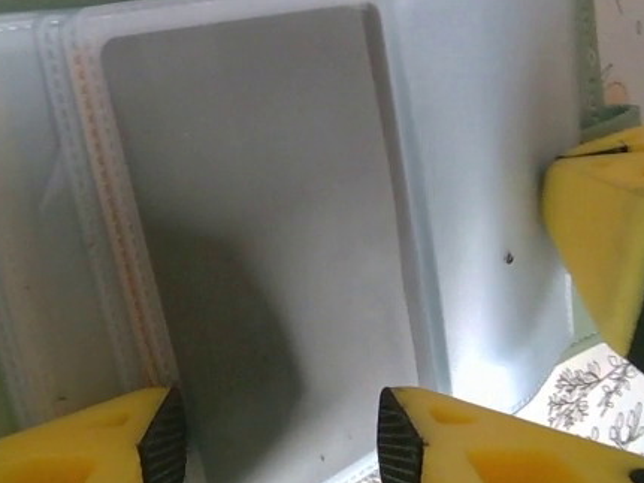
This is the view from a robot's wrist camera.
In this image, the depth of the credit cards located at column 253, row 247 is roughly 10 cm.
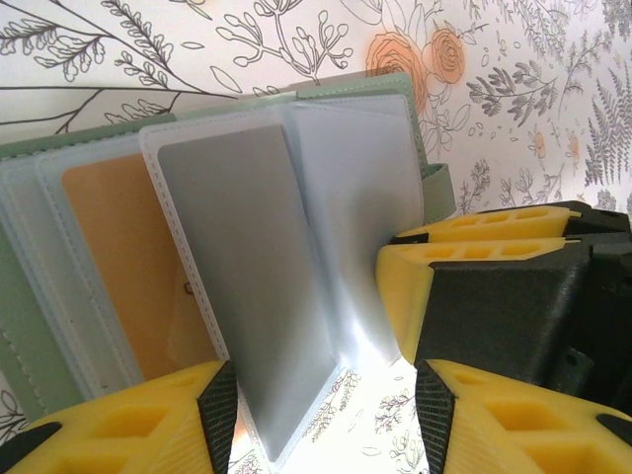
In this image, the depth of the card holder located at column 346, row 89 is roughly 15 cm.
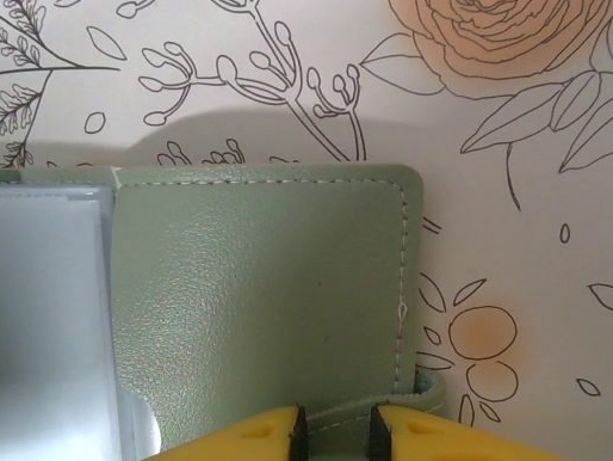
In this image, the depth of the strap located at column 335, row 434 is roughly 9 cm.
